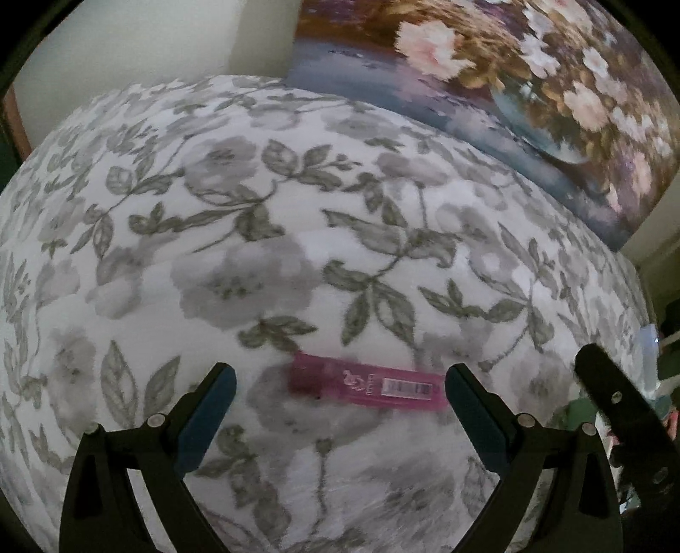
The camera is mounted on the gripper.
sensor-to-spot at pixel (454, 151) distance (millimetres) = 229
d(the spot at pixel (556, 327), the spot at pixel (355, 248)) (millimetres) = 178
the spot at pixel (274, 259)/the spot at pixel (395, 227) farther from lens = spot at pixel (395, 227)
